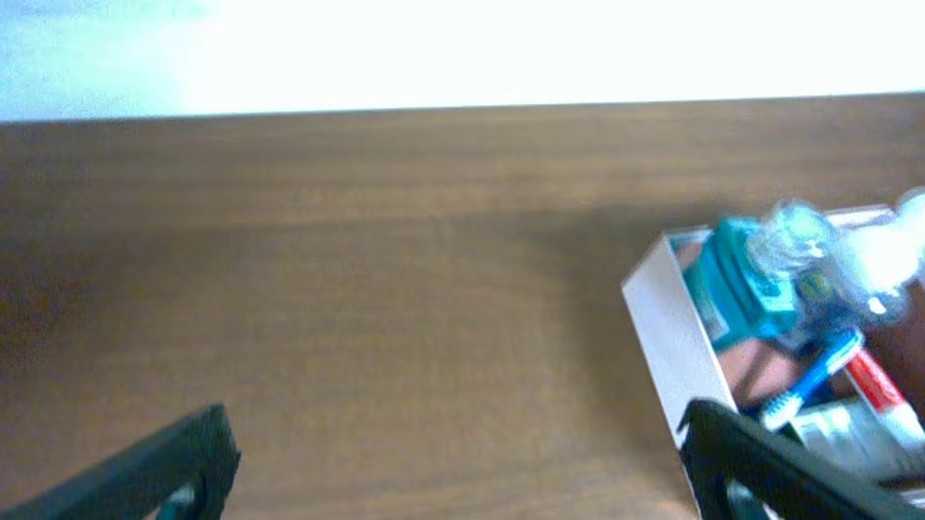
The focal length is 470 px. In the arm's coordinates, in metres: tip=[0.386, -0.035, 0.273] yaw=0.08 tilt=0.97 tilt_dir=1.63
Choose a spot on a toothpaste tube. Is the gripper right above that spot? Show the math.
Toothpaste tube: at (891, 409)
Where the gripper would land: (449, 497)
Offset right in the picture ≈ 0.323 m
Offset up in the picture ≈ 0.058 m
Picture right, in the arm's axes = (cos(yaw), sin(yaw)) = (cos(0.08), sin(0.08)) = (0.997, 0.080)
Picture up, in the arm's axes = (-sin(yaw), cos(yaw)) = (-0.080, 0.997)
Move = offset right × picture right + offset up × picture up = 0.323 × (0.997, 0.080) + 0.058 × (-0.080, 0.997) = (0.317, 0.084) m
Target = tip + move = (0.386, -0.035) + (0.317, 0.084) = (0.703, 0.049) m
Length of the move = √(0.317² + 0.084²) = 0.328 m
Lined up (within 0.02 m)? 0.328 ≥ 0.02, so no
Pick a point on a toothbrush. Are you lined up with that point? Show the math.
Toothbrush: at (843, 341)
Where the gripper would land: (449, 497)
Offset right in the picture ≈ 0.313 m
Offset up in the picture ≈ 0.113 m
Picture right, in the arm's axes = (cos(yaw), sin(yaw)) = (cos(0.08), sin(0.08)) = (0.997, 0.080)
Picture up, in the arm's axes = (-sin(yaw), cos(yaw)) = (-0.080, 0.997)
Move = offset right × picture right + offset up × picture up = 0.313 × (0.997, 0.080) + 0.113 × (-0.080, 0.997) = (0.303, 0.138) m
Target = tip + move = (0.386, -0.035) + (0.303, 0.138) = (0.689, 0.103) m
Length of the move = √(0.303² + 0.138²) = 0.333 m
Lined up (within 0.02 m)? 0.333 ≥ 0.02, so no
